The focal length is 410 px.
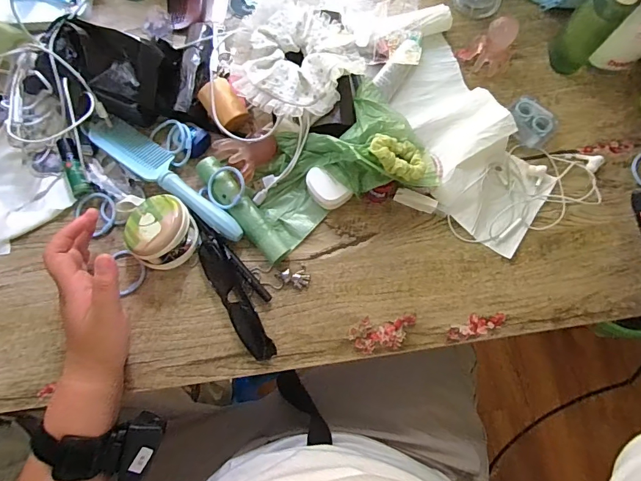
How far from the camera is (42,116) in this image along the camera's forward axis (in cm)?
48.0

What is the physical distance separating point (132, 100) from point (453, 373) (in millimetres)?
518

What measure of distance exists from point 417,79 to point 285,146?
0.20 m

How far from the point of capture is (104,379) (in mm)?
369

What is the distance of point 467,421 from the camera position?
525 millimetres

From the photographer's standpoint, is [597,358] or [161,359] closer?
[161,359]

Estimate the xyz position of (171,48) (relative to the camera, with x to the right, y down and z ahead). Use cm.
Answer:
(-18.2, -23.6, 50.1)

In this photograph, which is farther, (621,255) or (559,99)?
(559,99)

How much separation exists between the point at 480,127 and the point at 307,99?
195 mm

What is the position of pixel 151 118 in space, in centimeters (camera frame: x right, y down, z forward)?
(-19.6, -14.2, 47.5)

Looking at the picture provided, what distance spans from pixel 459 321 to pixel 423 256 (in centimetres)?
7.9

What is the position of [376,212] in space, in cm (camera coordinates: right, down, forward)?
(6.5, -3.2, 47.2)

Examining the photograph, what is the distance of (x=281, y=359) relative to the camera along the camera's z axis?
427 millimetres

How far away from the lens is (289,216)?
1.538 feet

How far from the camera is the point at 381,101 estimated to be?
1.573ft

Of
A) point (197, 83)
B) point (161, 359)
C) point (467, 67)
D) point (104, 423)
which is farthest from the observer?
point (467, 67)

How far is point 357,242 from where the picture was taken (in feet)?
1.52

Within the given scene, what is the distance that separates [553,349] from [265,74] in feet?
3.69

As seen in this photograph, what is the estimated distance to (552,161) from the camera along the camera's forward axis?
493 millimetres

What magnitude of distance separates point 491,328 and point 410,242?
0.13m

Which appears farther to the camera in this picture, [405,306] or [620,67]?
[620,67]

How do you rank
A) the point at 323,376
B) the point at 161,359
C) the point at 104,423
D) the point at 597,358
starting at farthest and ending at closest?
the point at 597,358, the point at 323,376, the point at 161,359, the point at 104,423

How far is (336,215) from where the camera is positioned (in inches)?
18.50
